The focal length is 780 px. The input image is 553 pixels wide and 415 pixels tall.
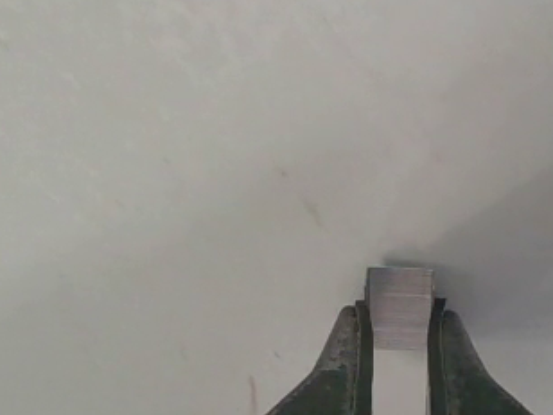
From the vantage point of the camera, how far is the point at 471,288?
0.463 feet

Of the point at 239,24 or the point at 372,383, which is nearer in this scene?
the point at 372,383

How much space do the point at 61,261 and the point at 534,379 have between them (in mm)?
99

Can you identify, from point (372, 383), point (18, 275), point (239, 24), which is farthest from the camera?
point (18, 275)

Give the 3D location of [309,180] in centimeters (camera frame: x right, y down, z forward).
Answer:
(0.6, -0.5, 13.9)

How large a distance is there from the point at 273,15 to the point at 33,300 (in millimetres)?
88

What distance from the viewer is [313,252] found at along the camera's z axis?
0.15 m

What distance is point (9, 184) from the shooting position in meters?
0.16

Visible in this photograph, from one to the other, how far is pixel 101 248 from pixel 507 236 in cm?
8.0

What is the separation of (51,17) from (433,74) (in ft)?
0.21

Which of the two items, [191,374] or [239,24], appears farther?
[191,374]

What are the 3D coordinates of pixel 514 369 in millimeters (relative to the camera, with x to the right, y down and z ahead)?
(48, 33, 149)

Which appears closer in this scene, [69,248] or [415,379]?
[415,379]

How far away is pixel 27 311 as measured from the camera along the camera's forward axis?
7.00 inches

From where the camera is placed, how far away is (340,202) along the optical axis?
0.14 metres

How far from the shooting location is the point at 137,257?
6.30 inches

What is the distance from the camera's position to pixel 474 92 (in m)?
0.12

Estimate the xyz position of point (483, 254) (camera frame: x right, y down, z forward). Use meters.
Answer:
(0.038, 0.008, 0.136)

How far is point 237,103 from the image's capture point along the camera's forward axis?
0.440ft

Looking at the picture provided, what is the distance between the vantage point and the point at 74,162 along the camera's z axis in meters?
0.15

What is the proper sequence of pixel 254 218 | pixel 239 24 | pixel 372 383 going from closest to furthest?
pixel 372 383 < pixel 239 24 < pixel 254 218

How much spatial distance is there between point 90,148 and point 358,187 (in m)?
0.05

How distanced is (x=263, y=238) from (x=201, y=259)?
0.58 inches
